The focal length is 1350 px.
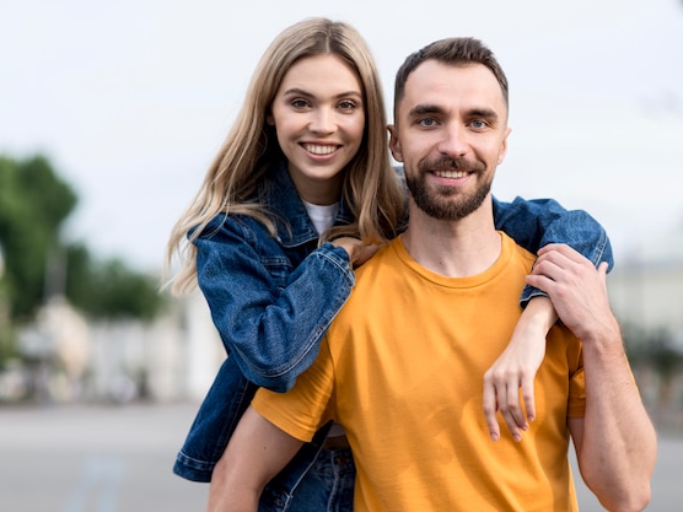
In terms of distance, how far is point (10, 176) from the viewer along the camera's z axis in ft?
228

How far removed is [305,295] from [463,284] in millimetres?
414

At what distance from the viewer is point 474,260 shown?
11.7 feet

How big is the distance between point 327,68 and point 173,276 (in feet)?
2.66

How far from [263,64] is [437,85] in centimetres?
74

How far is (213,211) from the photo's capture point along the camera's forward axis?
387cm

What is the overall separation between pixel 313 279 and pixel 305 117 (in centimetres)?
57

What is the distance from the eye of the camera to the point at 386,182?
396 cm

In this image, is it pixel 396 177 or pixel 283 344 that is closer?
pixel 283 344

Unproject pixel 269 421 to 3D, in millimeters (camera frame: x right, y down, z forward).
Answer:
(-192, 444, 3617)

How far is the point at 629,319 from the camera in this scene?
7156 cm

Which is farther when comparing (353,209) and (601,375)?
(353,209)

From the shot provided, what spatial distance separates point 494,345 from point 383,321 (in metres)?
0.29

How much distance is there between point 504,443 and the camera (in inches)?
134

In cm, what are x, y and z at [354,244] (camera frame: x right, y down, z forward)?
(4, -3, 377)

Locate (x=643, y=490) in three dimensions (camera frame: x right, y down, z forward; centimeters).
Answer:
(77, 60, 344)

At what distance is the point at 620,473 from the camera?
3.38 metres

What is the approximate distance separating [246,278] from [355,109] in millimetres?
619

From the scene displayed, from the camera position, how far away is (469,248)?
357 centimetres

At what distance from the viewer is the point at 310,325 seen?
345 cm
